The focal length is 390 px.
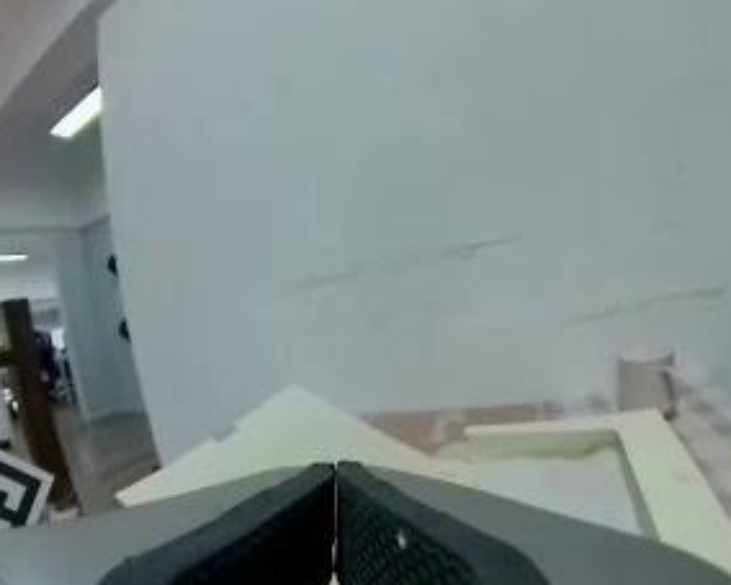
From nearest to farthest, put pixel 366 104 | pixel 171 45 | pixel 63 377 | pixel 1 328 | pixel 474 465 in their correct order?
pixel 474 465
pixel 366 104
pixel 171 45
pixel 1 328
pixel 63 377

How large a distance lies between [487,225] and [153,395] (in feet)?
3.34

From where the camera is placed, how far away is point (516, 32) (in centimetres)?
58.3

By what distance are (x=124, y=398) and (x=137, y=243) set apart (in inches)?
157.09

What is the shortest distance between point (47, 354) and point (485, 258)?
5027 mm

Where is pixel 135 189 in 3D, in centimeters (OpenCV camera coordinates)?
(-65.9, -29.5, 98.0)

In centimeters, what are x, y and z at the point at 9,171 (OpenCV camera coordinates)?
(-361.9, -122.0, 292.6)

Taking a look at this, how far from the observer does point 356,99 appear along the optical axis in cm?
70.7

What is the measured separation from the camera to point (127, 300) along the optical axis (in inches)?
40.94

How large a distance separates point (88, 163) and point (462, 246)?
4431 millimetres

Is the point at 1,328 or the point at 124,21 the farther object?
the point at 1,328

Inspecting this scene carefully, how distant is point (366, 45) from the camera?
0.69 meters

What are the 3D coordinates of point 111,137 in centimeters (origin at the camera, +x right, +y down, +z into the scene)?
(-78.1, -47.9, 100.5)

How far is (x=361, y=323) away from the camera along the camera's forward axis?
2.492ft

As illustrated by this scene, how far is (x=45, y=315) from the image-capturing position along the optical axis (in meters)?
3.65

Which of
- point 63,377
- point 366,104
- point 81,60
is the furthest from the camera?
point 63,377

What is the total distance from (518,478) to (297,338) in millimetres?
526

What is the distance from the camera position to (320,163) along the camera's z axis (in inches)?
29.62

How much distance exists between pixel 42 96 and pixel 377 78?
1.70 metres

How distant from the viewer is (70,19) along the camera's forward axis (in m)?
0.98

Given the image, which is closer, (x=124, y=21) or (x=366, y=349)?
(x=366, y=349)

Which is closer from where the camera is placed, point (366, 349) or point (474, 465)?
point (474, 465)

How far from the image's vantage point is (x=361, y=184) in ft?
2.38
